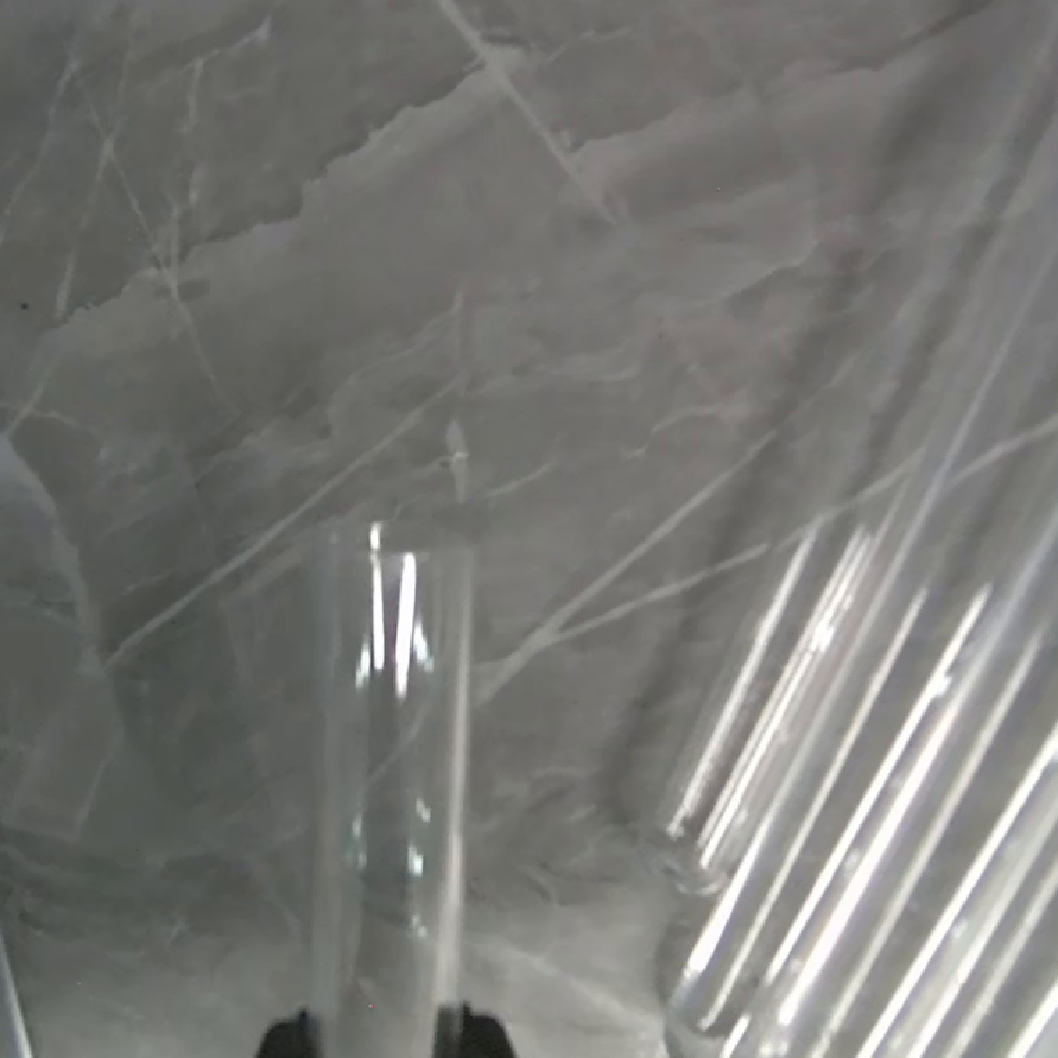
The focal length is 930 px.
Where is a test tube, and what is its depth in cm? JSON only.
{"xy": [394, 581], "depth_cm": 14.0}
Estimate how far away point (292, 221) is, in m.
0.14
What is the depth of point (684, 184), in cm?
12.9
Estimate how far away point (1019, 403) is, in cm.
12.0
